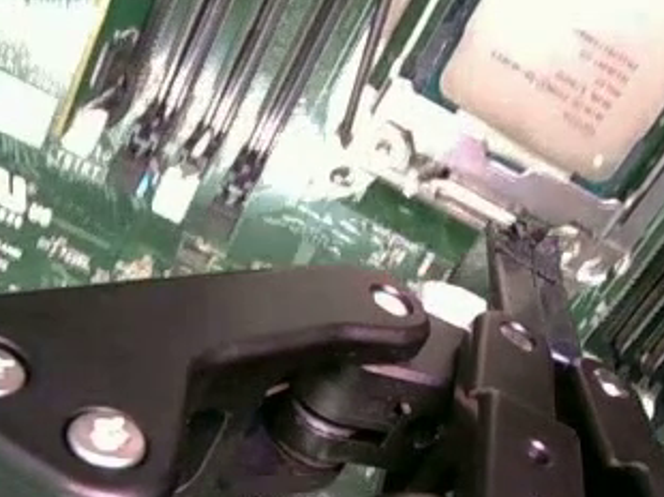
Of the point at 412,305 and the point at 73,463, the one sitting further away is the point at 412,305.
Measured from the camera, the point at 116,313 is 8.9 cm away.
Checking the point at 101,78 against the point at 251,369, the farther from the camera turns out to be the point at 101,78.
The distance of the point at 350,243 from the point at 116,313 is about 11.3 cm.
Seen from the camera, the point at 54,151 lies at a depth of 19.7 cm.
